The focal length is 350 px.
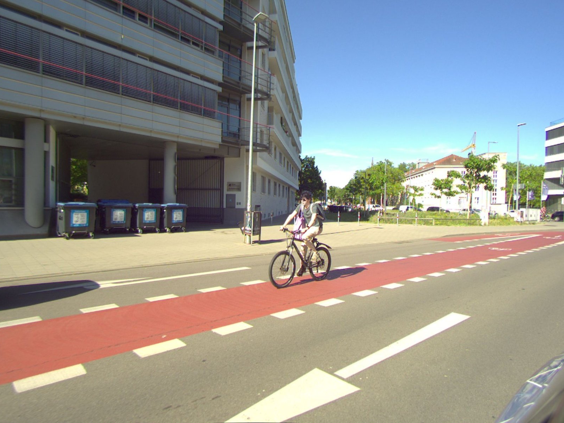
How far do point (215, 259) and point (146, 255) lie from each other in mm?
2069

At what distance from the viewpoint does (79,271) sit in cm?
770

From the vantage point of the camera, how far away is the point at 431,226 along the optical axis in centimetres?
2541

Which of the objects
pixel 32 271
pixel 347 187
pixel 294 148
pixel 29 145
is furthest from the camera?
pixel 347 187

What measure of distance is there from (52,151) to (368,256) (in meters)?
13.2

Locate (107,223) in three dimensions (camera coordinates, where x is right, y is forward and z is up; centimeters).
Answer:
(-730, 1412, -49)

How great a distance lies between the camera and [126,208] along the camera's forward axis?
14557mm

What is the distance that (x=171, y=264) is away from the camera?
9168 millimetres

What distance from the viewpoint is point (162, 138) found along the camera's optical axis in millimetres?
16375

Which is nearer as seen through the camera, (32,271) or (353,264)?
(32,271)

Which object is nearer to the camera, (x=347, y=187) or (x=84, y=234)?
(x=84, y=234)

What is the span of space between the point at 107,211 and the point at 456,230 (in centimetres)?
2044

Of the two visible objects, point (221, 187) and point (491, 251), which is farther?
point (221, 187)

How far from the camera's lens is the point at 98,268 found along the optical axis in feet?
26.6

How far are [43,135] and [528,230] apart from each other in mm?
29707

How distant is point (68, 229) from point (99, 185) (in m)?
14.4

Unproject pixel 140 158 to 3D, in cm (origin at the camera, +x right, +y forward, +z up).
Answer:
(-1018, 2433, 364)

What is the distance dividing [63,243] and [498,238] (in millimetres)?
20064

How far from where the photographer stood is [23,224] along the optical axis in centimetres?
1207

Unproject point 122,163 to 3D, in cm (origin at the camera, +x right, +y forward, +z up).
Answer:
(-1158, 2461, 334)

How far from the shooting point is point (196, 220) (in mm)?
23340

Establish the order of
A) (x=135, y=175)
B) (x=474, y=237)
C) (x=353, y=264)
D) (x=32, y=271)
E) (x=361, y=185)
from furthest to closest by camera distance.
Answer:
(x=361, y=185), (x=135, y=175), (x=474, y=237), (x=353, y=264), (x=32, y=271)

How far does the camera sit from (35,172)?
482 inches
